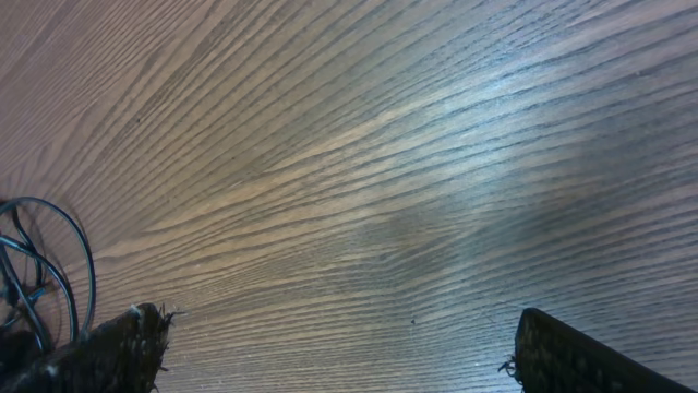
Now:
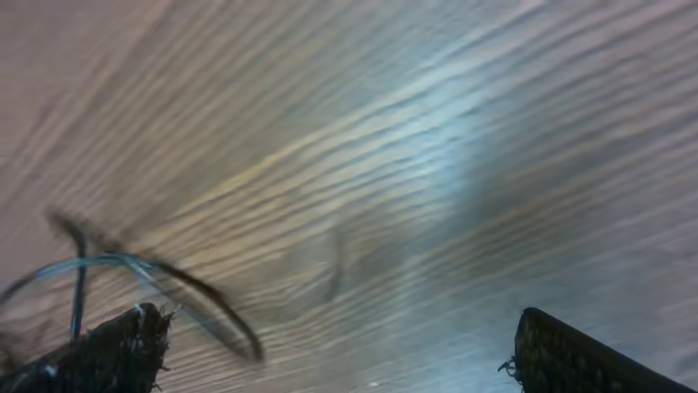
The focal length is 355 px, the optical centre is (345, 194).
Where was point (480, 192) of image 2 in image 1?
[641, 167]
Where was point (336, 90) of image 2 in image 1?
[474, 42]
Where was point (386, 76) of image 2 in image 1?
[538, 28]
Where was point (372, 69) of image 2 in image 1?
[521, 19]
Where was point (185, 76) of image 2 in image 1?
[300, 24]
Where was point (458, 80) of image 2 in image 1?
[633, 33]
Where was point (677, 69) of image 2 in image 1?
out of view
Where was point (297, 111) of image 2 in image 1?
[424, 65]
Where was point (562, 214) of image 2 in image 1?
out of view
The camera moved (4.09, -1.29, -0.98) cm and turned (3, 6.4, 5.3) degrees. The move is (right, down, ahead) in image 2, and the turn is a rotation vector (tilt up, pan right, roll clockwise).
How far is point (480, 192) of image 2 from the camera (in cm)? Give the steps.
Match in image 1: (641, 167)
Lens distortion: small
Without the rotation = (641, 167) rotated by (-3, -6.4, -5.3) degrees = (576, 164)
Shift in x = 576 - 480 = 96 px
Pixels from centre = 576 - 345 = 231 px
Depth = (focal length * move right - pixels from centre * move ahead) / shift = (355 * 4.09 - 231 * (-0.98)) / 96 = (1451.95 - (-226.38)) / 96 = 1678.33 / 96 = 17.5 cm
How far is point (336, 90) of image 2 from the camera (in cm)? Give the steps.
Match in image 1: (474, 42)
Lens distortion: small
Without the rotation = (474, 42) rotated by (-3, -6.4, -5.3) degrees = (416, 59)
Shift in x = 416 - 336 = 80 px
Pixels from centre = 416 - 345 = 71 px
Depth = (focal length * move right - pixels from centre * move ahead) / shift = (355 * 4.09 - 71 * (-0.98)) / 80 = (1451.95 - (-69.58)) / 80 = 1521.53 / 80 = 19.0 cm
